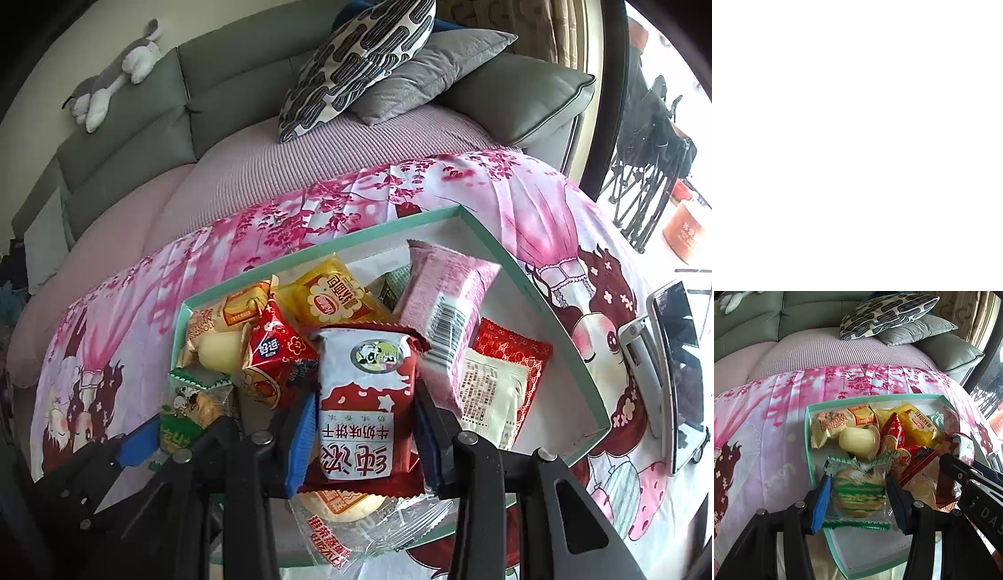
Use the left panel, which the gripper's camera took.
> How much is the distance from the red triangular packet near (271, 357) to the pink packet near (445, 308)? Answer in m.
Somewhere around 0.098 m.
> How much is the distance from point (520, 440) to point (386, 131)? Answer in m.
Somewhere around 0.477 m.
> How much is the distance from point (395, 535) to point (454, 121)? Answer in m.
Somewhere around 0.590 m.
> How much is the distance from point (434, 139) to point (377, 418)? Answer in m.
Somewhere around 0.450 m.
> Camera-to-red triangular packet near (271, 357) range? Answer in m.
Its depth is about 0.149 m.
